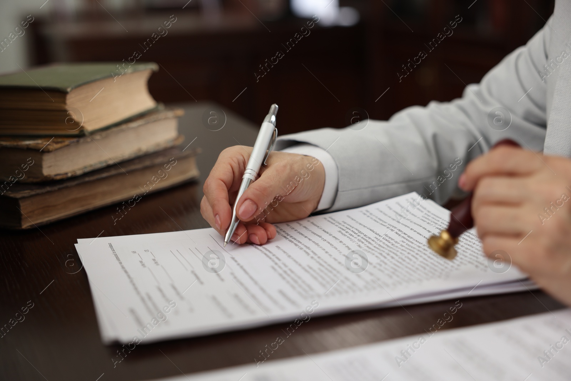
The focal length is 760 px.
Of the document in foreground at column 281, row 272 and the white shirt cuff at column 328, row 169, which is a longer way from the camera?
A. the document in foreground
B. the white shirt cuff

B. the white shirt cuff

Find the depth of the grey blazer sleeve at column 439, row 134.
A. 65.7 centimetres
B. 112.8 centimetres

A. 65.7 centimetres

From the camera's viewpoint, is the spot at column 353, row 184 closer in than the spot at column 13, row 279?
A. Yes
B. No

B. No

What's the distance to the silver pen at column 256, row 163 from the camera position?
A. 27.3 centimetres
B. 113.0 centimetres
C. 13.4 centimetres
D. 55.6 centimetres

D. 55.6 centimetres

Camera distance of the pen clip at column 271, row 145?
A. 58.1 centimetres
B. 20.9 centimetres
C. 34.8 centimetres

A. 58.1 centimetres

